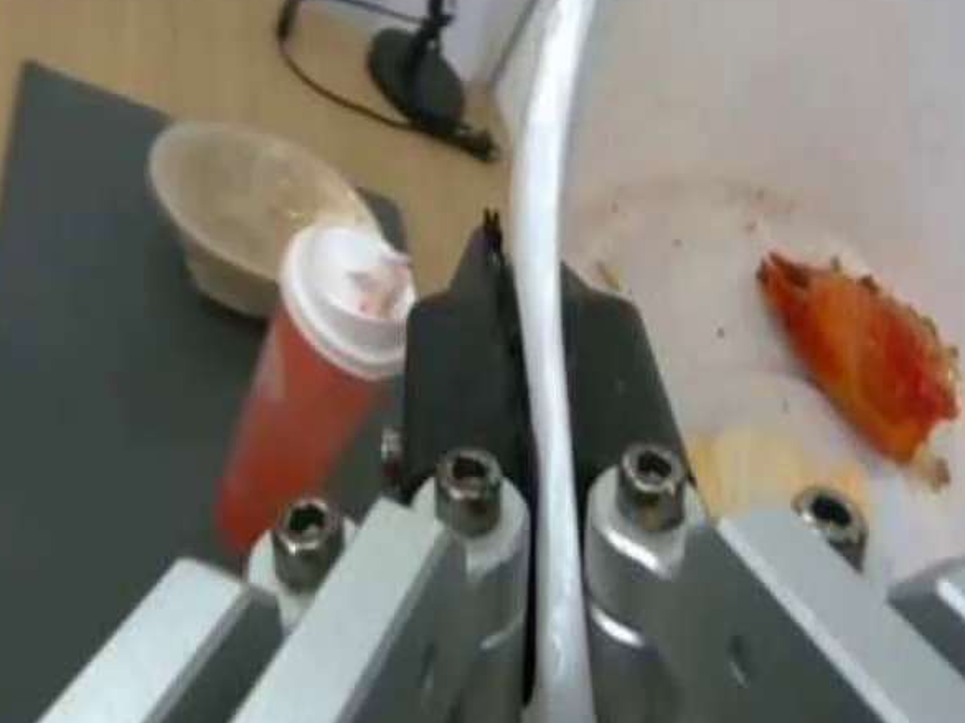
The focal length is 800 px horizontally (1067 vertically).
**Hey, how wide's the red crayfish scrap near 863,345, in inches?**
1.4in.

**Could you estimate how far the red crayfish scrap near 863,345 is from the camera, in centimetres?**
21.0cm.

